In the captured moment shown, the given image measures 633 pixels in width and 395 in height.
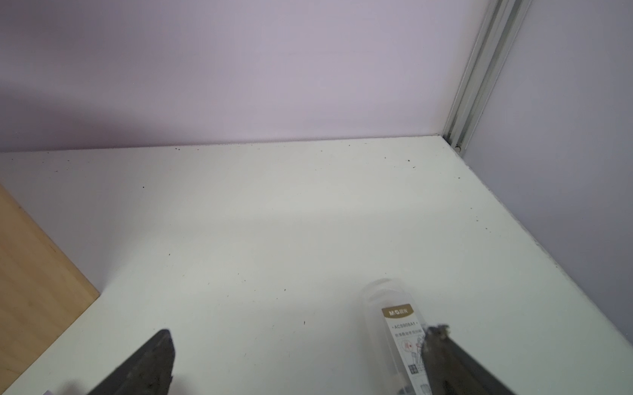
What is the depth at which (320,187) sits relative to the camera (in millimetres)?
333

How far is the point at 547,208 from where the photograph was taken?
0.311 meters

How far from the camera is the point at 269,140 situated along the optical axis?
0.438 metres

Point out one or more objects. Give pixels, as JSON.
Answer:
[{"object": "clear case", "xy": [402, 342]}]

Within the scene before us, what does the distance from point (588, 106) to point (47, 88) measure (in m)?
0.680

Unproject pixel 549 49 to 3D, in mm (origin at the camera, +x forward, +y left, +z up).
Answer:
(316, -265, 159)

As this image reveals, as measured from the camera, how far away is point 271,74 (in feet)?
1.244

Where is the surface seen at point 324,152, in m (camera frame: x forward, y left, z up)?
(0.396, -0.010, 0.065)

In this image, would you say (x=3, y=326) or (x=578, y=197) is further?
(x=578, y=197)

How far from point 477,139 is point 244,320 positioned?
1.398 feet

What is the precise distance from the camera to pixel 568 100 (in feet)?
0.972

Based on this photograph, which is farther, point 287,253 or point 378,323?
point 287,253

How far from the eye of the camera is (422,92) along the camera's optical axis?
1.398 feet

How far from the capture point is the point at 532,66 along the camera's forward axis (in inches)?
13.27

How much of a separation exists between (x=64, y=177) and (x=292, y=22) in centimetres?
38.8

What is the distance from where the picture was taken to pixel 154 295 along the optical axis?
21.7 centimetres

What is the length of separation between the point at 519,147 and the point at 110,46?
1.864ft
